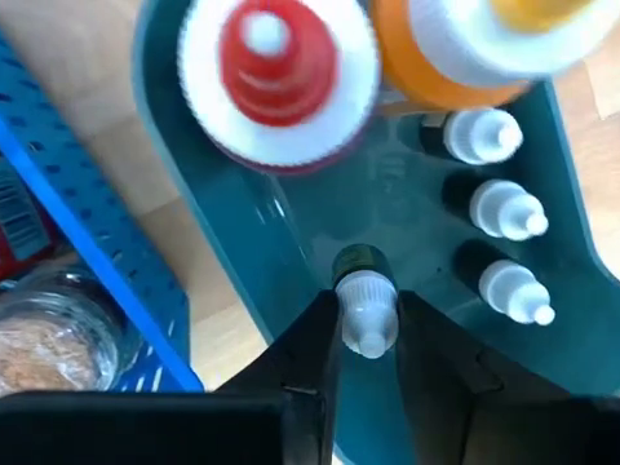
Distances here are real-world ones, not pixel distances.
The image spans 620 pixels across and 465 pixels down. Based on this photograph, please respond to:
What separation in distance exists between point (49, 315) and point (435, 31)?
110mm

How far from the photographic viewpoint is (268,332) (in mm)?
109

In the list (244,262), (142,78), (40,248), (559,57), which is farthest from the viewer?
(40,248)

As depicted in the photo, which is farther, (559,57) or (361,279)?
(361,279)

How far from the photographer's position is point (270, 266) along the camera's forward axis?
12.8 centimetres

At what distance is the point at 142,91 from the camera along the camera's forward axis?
9.0 cm

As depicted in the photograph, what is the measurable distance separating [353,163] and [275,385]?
0.361 feet

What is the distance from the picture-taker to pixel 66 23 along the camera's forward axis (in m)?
0.14

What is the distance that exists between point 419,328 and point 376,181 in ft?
0.29

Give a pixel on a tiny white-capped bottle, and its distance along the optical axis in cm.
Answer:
(366,310), 9.7 cm

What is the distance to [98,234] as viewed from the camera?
117 millimetres

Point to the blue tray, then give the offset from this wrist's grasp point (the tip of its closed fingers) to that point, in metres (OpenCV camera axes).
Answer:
(76, 246), offset (-0.070, -0.017, -0.007)

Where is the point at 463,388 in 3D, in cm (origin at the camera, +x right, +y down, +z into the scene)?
(2.2, 2.3, 6.0)

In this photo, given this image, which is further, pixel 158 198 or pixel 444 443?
pixel 158 198

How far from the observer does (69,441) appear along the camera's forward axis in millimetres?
37

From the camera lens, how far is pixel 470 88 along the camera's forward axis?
0.238ft

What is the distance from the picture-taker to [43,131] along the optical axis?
4.64 inches

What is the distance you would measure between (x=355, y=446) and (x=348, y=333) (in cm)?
4.9

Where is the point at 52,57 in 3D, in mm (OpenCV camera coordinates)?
(-87, -59, 144)

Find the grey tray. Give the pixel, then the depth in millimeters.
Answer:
[580,339], 135 millimeters
